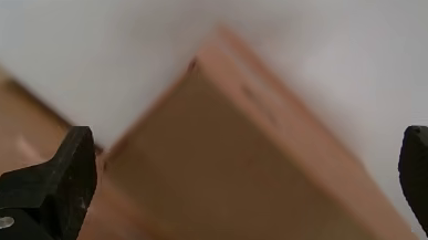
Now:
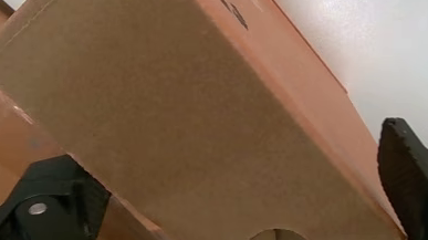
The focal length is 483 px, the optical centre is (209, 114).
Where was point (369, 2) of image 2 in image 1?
[376, 85]
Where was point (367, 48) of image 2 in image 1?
[380, 125]
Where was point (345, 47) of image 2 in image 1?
[359, 126]
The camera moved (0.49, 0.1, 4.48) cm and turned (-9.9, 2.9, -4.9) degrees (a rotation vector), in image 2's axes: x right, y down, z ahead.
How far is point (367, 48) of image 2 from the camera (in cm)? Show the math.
Match in image 1: (380, 125)
Lens distortion: small
With the camera's turn undone = (380, 125) rotated by (9.9, -2.9, 4.9) degrees = (356, 55)
Shift in x = 356 - 367 = -11 px
Pixels from centre = 356 - 209 = 147 px
Depth = (focal length * move right - pixels from centre * move ahead) / shift = (483 * 0.49 - 147 * 4.48) / (-11) = (236.67 - 658.56) / (-11) = -421.89 / (-11) = 38.4 cm
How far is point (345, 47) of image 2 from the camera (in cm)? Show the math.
Match in image 1: (359, 126)
Lens distortion: small
With the camera's turn undone = (359, 126) rotated by (9.9, -2.9, 4.9) degrees = (336, 54)
Shift in x = 336 - 345 = -9 px, too small to triangulate
Depth by eye: about 38.1 cm
